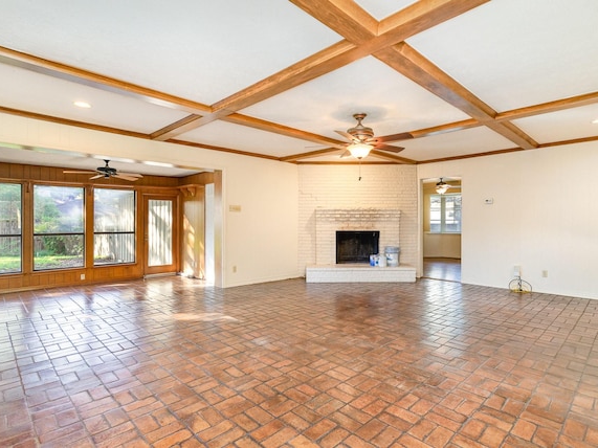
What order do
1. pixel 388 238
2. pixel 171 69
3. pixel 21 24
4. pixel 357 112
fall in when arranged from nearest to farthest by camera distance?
pixel 21 24 → pixel 171 69 → pixel 357 112 → pixel 388 238

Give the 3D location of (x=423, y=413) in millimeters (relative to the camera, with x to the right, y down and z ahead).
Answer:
(837, 1272, 2158)

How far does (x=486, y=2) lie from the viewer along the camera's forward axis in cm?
187

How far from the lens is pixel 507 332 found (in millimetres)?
3652

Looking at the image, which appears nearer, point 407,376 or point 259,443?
point 259,443

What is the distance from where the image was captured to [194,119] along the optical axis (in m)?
4.22

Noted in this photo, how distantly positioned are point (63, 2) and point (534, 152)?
669cm

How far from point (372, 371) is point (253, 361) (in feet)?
3.51

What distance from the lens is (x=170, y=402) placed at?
7.82 feet

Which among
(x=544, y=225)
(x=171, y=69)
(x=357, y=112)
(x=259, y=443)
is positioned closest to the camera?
(x=259, y=443)

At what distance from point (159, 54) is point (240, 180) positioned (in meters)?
3.85

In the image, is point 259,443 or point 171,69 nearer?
point 259,443

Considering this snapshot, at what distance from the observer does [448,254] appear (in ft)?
34.9

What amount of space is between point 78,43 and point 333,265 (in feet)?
18.5

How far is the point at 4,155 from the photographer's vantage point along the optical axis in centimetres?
569

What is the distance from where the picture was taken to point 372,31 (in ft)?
7.11

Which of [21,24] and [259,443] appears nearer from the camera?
[259,443]

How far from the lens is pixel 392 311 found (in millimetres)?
4551

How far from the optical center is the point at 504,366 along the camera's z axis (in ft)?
9.19

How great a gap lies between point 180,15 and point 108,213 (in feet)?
21.2

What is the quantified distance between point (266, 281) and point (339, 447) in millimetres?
5136

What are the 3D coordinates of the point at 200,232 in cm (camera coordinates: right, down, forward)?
(-223, 21, 760)

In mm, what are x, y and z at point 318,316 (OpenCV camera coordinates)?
(274, 1238, 4367)
